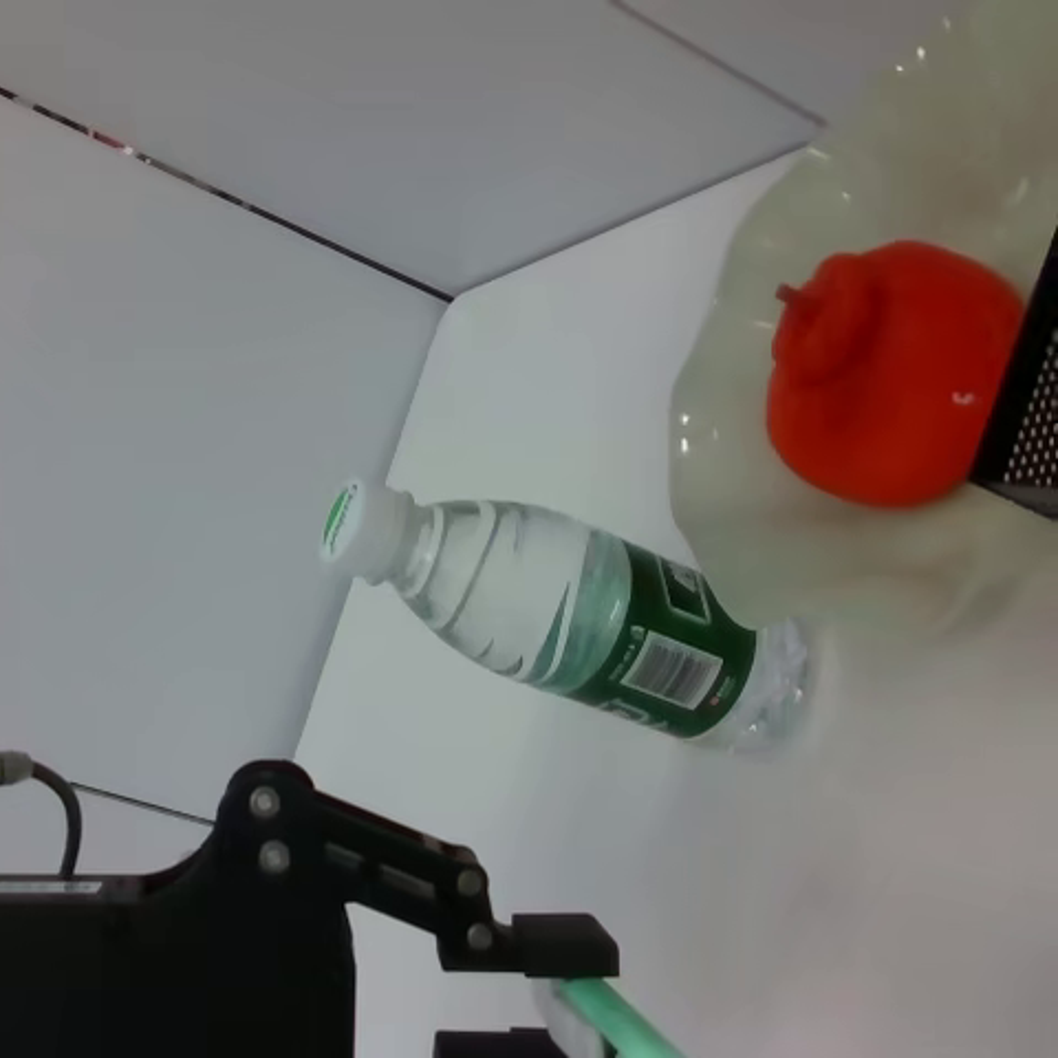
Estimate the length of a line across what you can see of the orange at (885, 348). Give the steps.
True size ≈ 8.6 cm
Endpoints: (836, 497), (921, 242)
Apparent size = √((921 - 836)² + (497 - 242)²) = 269 px
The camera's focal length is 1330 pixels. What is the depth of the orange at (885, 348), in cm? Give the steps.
Distance = focal length × true size / apparent size = 1330 × 8.6 / 269 = 42.5 cm
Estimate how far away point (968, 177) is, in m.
0.466
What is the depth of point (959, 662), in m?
0.418
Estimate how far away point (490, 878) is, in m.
0.627
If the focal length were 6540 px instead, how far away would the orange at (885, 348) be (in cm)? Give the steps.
Distance = focal length × true size / apparent size = 6540 × 8.6 / 269 = 209.1 cm
